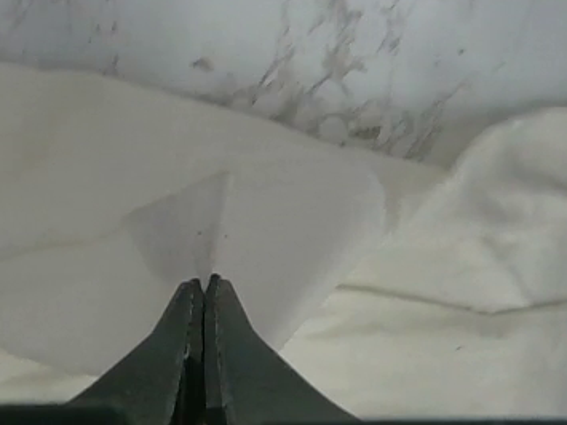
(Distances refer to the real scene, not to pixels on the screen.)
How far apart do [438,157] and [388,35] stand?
3.88 inches

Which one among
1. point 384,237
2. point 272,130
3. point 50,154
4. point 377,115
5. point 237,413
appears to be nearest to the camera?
point 237,413

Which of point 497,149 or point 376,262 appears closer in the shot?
point 376,262

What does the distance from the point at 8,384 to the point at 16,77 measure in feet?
0.55

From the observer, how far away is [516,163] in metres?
0.51

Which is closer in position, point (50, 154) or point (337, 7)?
point (50, 154)

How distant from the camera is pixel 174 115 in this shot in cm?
34.2

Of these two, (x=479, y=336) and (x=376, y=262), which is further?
(x=479, y=336)

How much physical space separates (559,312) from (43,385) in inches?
17.92

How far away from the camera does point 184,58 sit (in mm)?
337

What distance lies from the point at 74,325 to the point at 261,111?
0.16 metres

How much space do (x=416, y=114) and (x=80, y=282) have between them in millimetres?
247

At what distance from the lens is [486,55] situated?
45.7cm

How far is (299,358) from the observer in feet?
1.45

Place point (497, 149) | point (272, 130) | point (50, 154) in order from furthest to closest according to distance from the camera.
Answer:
point (497, 149) → point (272, 130) → point (50, 154)

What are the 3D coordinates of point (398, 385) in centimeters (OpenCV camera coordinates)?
(8.9, 13.6, 50.3)

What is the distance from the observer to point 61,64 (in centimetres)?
30.3

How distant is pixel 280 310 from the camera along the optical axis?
421 mm

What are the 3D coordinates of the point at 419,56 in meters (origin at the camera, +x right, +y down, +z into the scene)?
(0.088, -0.103, 0.424)

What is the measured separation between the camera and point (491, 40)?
45.5 cm

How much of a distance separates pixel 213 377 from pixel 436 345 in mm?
455

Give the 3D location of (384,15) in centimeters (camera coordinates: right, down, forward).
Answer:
(6.2, -12.4, 40.1)

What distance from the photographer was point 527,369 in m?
0.59
